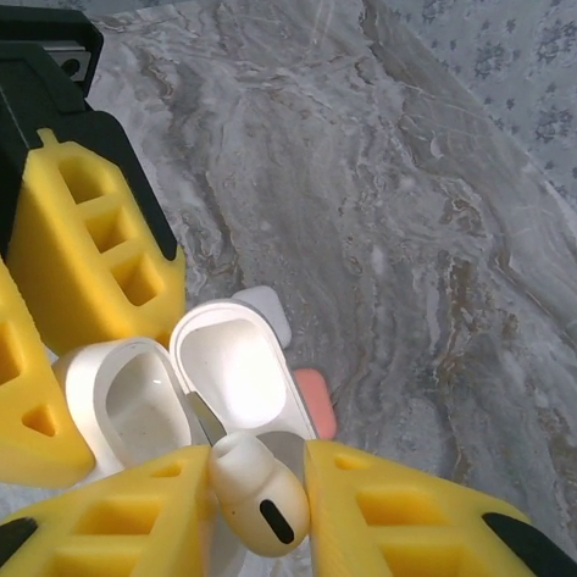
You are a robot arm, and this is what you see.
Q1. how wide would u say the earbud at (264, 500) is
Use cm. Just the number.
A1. 1.4

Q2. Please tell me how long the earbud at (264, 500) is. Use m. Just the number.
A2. 0.022

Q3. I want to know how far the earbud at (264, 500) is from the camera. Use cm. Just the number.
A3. 8.1

